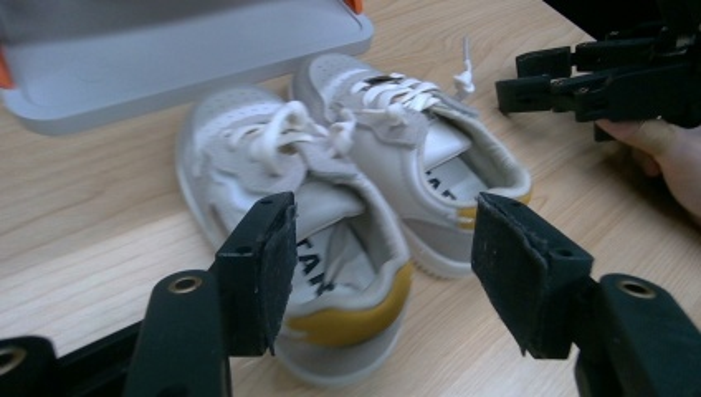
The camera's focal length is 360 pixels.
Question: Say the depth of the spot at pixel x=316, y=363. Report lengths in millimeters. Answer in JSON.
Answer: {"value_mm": 140}

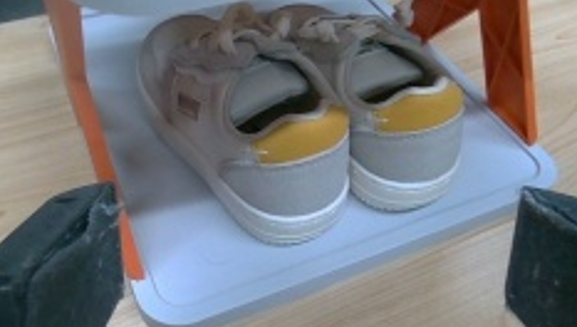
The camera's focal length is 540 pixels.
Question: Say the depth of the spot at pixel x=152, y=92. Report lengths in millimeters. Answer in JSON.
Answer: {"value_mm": 290}

